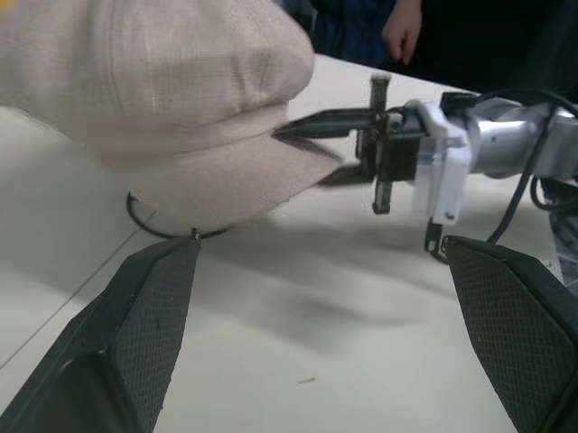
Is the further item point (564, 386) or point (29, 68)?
point (29, 68)

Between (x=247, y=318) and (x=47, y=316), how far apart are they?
6.02 inches

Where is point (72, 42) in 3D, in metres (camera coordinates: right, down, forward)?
(-0.107, -0.087, 0.174)

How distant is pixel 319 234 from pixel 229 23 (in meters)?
0.197

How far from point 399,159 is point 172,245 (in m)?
0.184

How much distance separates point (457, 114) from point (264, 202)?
15.1 cm

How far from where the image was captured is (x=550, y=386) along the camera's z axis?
0.061 meters

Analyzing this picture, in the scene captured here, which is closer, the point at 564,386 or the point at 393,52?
the point at 564,386

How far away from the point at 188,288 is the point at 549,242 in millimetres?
396

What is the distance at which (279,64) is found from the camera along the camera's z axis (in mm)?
205

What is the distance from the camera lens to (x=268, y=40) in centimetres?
19.5

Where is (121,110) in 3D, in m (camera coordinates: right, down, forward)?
(-0.085, -0.054, 0.179)

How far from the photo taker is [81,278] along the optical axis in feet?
0.962

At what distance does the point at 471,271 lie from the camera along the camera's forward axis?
0.287 ft

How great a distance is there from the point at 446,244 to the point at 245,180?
0.134 meters

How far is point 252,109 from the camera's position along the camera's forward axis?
0.706ft

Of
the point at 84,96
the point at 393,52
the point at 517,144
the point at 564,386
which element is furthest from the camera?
the point at 393,52

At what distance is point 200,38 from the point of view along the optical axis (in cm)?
17.8

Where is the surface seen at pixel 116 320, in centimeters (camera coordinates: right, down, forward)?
(-2.9, 1.8, 6.0)

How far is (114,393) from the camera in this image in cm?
5.8

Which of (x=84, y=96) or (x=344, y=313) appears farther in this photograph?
(x=344, y=313)

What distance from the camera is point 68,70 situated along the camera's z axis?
0.173 metres

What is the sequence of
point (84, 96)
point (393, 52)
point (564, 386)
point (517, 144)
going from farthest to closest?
point (393, 52)
point (517, 144)
point (84, 96)
point (564, 386)
